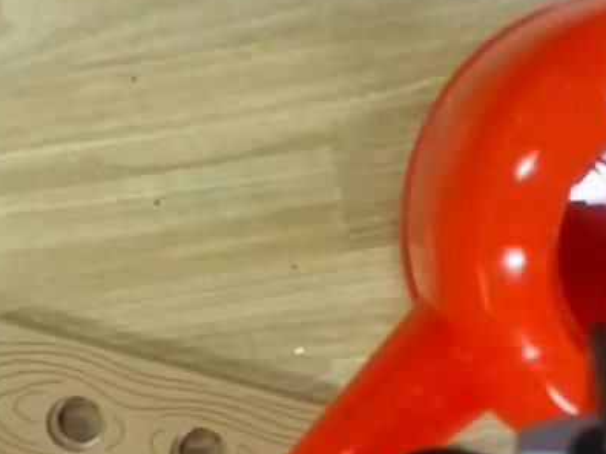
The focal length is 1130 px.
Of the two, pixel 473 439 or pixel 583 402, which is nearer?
pixel 583 402

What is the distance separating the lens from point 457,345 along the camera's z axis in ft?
0.701

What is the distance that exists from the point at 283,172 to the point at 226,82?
0.026m

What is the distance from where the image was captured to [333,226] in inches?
11.25

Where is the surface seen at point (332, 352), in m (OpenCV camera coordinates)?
(0.008, 0.032, 0.289)

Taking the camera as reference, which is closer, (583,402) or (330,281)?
(583,402)

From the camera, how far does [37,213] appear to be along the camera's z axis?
0.960 feet

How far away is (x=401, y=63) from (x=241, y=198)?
0.170 feet

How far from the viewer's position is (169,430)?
285 millimetres

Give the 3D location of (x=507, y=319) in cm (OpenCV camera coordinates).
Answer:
(3.7, 1.7, 20.2)

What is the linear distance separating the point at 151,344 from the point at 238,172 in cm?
4.9

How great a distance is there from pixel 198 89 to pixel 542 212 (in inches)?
4.51

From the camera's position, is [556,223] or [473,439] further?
[473,439]

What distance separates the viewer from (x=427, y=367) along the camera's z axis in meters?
0.215

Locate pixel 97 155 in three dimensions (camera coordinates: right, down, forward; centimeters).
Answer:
(-4.9, -1.7, 28.9)

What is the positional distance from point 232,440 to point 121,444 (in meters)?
0.026

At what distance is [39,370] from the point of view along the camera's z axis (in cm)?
28.7

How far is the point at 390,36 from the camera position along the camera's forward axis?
0.915 ft

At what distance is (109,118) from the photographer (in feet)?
0.945

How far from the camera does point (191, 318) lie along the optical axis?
292mm
